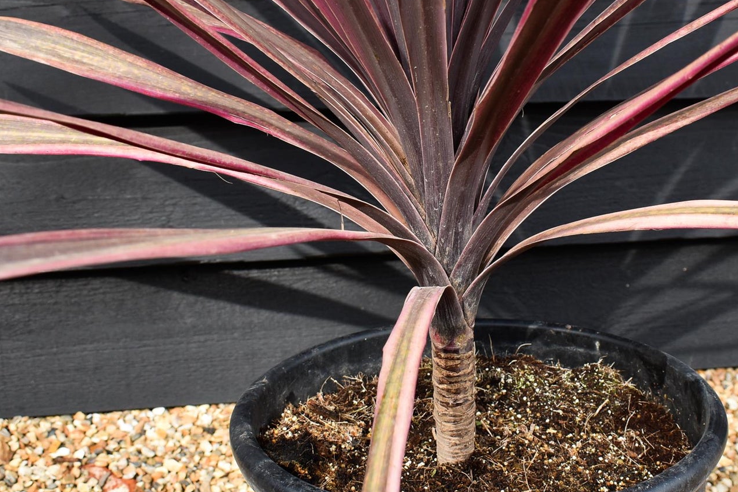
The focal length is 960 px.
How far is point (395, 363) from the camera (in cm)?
48.8
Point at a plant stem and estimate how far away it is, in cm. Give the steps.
Pixel: (453, 392)
Edge pixels: (455, 462), (458, 322)
Size in the image = √((458 - 455)² + (462 - 322)²) = 140 px
True size ≈ 9.2 cm
Depth = focal length · true size / size in the image = 960 · 9.2 / 140 = 63.1 cm
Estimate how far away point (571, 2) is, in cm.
48.3
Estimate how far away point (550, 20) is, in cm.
49.0
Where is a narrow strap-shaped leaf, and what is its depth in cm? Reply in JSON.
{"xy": [288, 46], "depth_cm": 63.8}
